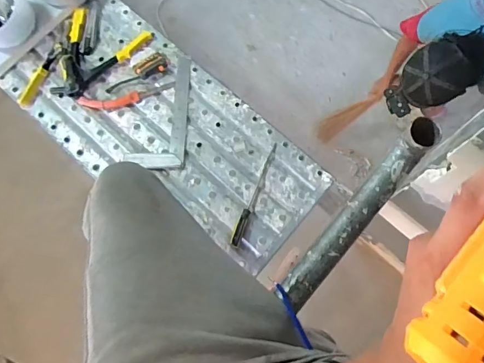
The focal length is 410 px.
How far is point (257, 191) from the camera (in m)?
0.958
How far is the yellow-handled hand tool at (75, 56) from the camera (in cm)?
106.7
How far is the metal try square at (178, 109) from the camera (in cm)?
103.8
